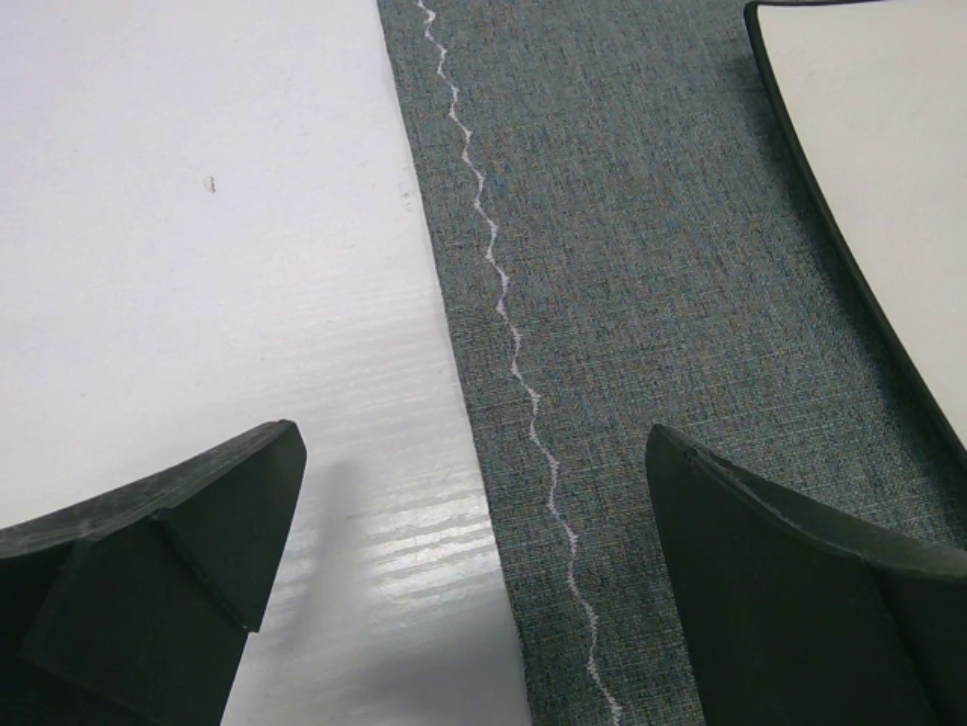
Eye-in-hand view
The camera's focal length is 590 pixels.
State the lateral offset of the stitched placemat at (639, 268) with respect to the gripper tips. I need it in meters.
0.06 meters right

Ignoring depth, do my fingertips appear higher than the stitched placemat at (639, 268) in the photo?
no

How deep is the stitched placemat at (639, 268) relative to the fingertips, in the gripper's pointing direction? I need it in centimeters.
roughly 7 centimeters

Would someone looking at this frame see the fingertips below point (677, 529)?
no

